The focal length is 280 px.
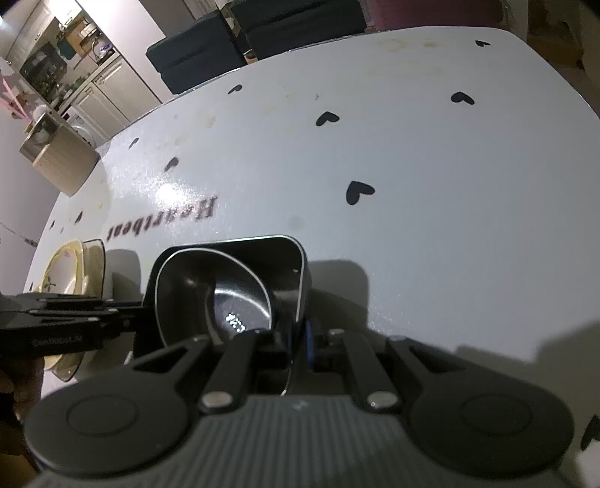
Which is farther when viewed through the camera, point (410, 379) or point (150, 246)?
point (150, 246)

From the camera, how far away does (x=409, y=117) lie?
216 mm

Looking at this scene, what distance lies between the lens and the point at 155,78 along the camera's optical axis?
5.016 feet

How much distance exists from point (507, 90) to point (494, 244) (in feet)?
0.688

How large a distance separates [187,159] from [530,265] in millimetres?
347

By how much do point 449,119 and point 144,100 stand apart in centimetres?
236.0

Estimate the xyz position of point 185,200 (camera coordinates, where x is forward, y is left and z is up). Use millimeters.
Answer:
(258, 118, 60)

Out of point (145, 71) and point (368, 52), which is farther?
point (145, 71)

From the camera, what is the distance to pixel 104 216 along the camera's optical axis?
31.7cm

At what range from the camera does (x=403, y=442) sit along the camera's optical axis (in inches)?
1.77

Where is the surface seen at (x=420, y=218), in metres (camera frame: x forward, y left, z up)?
(0.173, -0.080, 0.028)

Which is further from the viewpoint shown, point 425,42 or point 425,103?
point 425,42

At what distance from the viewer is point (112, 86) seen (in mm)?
1499

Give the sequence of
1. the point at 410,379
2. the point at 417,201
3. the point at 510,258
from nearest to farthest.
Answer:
the point at 410,379, the point at 510,258, the point at 417,201

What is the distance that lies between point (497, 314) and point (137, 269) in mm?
301

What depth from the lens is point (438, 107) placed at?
212mm

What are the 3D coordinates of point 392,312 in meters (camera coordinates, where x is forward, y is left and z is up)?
(0.154, -0.052, -0.031)

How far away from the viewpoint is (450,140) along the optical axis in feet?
0.630

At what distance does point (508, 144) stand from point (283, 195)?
0.203 meters

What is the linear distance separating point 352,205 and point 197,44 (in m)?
0.764

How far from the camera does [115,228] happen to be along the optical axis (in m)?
0.290

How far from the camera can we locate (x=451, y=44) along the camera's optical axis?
26.2cm

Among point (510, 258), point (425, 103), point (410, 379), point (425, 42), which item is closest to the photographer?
point (410, 379)
